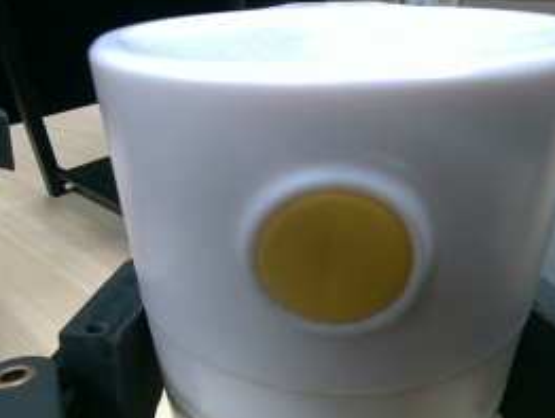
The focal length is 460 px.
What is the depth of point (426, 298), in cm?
5.2
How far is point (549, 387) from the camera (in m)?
0.072
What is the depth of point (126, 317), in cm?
7.4
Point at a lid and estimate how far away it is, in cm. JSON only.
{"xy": [337, 153], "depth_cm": 4.3}
